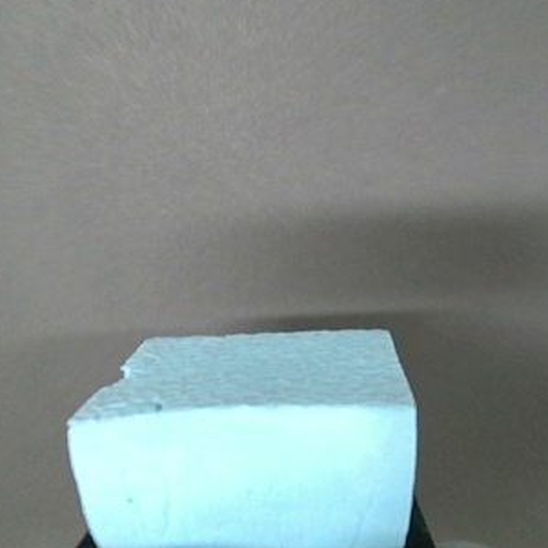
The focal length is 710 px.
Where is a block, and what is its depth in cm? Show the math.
Position in the image: (244, 465)
Opposite edges: (86, 516), (408, 516)
Size in pixels = 408 - 86 = 322 px
True size ~ 5.5 cm
Distance from the camera = focal length * true size / size in pixels = 710 * 5.5 / 322 = 12.1 cm
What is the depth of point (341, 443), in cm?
11.7
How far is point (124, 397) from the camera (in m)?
0.127
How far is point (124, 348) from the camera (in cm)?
22.5
